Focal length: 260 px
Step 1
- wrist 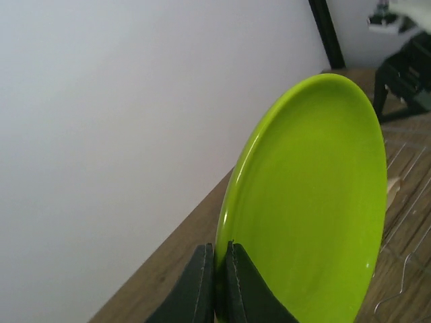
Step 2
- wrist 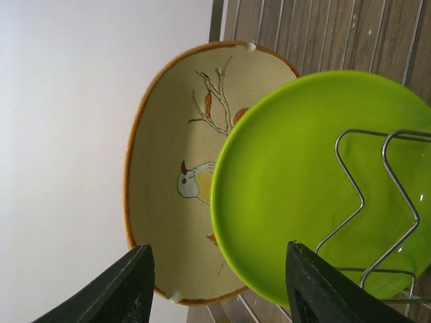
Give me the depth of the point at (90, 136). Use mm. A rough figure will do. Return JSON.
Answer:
{"answer_mm": 547}
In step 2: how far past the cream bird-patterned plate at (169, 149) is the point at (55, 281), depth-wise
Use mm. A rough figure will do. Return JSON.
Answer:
{"answer_mm": 402}
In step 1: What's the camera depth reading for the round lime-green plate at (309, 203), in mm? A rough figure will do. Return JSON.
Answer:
{"answer_mm": 149}
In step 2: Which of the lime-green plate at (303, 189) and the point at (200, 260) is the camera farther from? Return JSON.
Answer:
{"answer": "point at (200, 260)"}
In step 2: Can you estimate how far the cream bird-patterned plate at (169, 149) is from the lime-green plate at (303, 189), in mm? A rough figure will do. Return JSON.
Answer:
{"answer_mm": 90}
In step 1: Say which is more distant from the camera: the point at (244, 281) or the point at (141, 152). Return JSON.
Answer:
{"answer": "point at (141, 152)"}
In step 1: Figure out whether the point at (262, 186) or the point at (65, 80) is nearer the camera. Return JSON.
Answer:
{"answer": "point at (262, 186)"}
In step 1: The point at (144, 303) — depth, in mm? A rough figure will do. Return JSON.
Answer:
{"answer_mm": 559}
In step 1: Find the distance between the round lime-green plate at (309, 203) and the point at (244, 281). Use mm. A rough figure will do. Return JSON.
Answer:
{"answer_mm": 96}
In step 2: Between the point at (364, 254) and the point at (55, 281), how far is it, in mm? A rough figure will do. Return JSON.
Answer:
{"answer_mm": 640}
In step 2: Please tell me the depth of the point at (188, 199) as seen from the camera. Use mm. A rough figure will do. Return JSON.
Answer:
{"answer_mm": 186}
